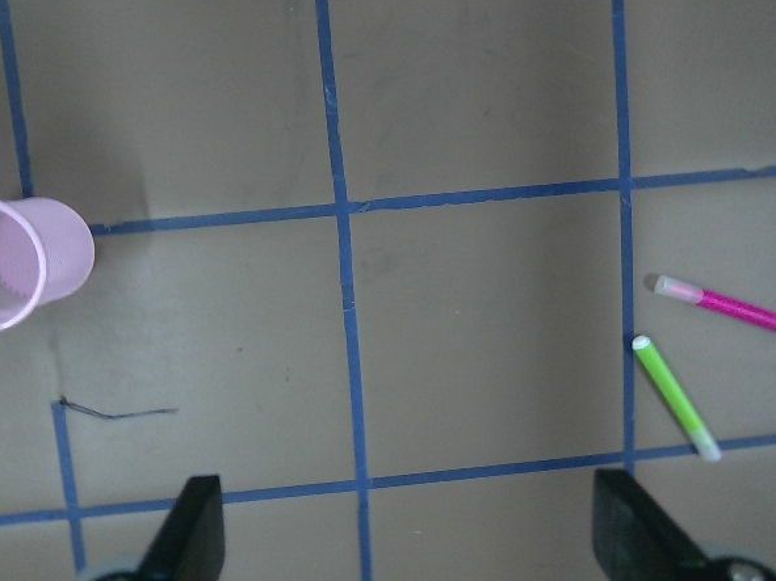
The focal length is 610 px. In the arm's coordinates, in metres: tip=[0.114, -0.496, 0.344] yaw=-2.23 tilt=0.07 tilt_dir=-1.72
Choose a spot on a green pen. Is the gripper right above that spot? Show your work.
Green pen: at (646, 350)
Spot straight below the gripper: (349, 303)
Gap right in the picture ≈ 0.251 m
Gap up in the picture ≈ -0.047 m
Picture right, in the arm's axes = (cos(yaw), sin(yaw)) = (cos(-2.23), sin(-2.23)) = (-0.612, -0.790)
Picture up, in the arm's axes = (-sin(yaw), cos(yaw)) = (0.790, -0.612)
Move = gap right · picture right + gap up · picture up = 0.251 · (-0.612, -0.790) + (-0.047) · (0.790, -0.612) = (-0.191, -0.170) m
Target = tip + move = (0.114, -0.496) + (-0.191, -0.170) = (-0.077, -0.666) m
Length of the move = √((-0.191)² + (-0.170)²) = 0.256 m
Lined up (within 0.02 m)? 0.256 ≥ 0.02, so no
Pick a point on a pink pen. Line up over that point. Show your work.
Pink pen: at (668, 286)
Spot straight below the gripper: (349, 303)
Gap right in the picture ≈ 0.273 m
Gap up in the picture ≈ 0.007 m
Picture right, in the arm's axes = (cos(yaw), sin(yaw)) = (cos(-2.23), sin(-2.23)) = (-0.612, -0.790)
Picture up, in the arm's axes = (-sin(yaw), cos(yaw)) = (0.790, -0.612)
Move = gap right · picture right + gap up · picture up = 0.273 · (-0.612, -0.790) + 0.007 · (0.790, -0.612) = (-0.162, -0.220) m
Target = tip + move = (0.114, -0.496) + (-0.162, -0.220) = (-0.048, -0.716) m
Length of the move = √((-0.162)² + (-0.220)²) = 0.273 m
Lined up before the move (within 0.02 m)? 0.273 ≥ 0.02, so no
